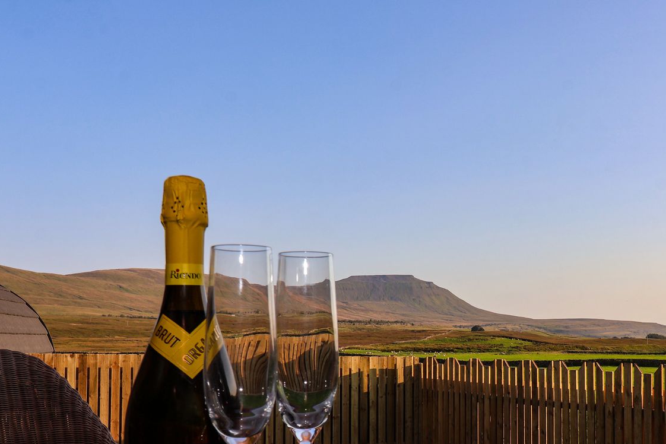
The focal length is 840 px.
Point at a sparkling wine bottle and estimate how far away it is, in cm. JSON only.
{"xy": [177, 411], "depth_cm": 67.1}
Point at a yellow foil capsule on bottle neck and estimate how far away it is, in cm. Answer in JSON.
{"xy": [184, 229], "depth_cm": 66.3}
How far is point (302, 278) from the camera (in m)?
0.637
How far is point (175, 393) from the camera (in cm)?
67.4
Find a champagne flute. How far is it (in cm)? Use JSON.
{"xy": [240, 392], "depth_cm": 62.1}
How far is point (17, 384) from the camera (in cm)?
89.7
